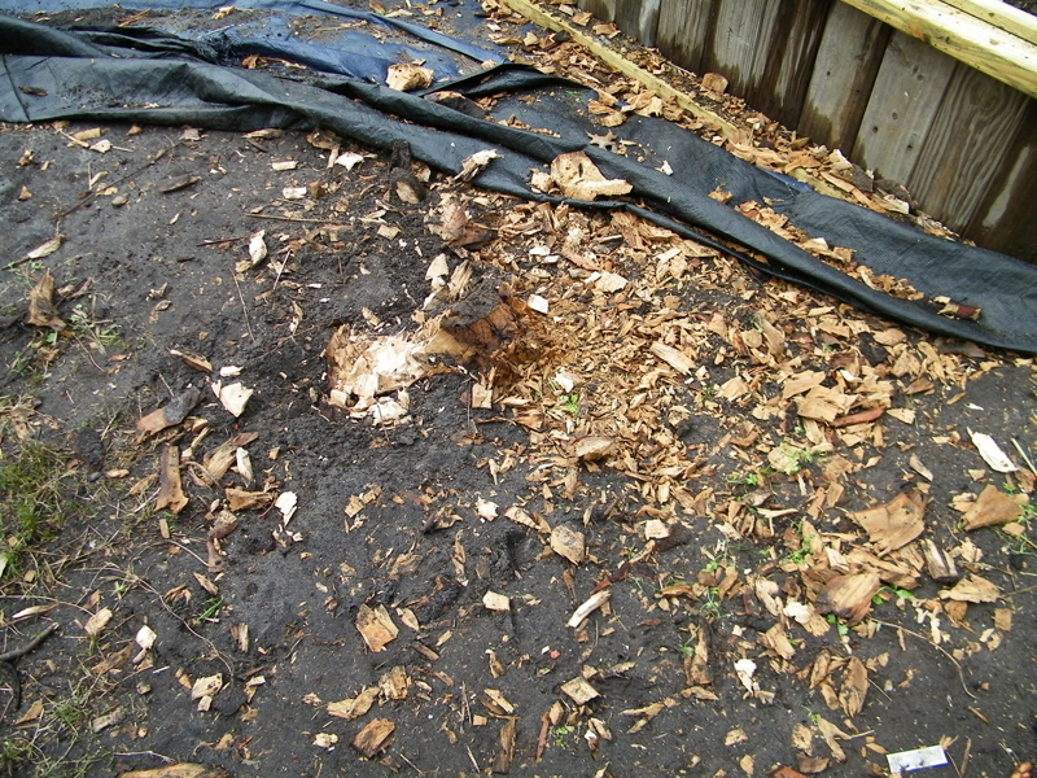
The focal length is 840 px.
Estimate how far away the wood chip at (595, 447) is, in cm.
146.0
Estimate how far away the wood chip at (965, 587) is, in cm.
140.9
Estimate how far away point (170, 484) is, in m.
1.560
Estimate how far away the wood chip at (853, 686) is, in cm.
122.2
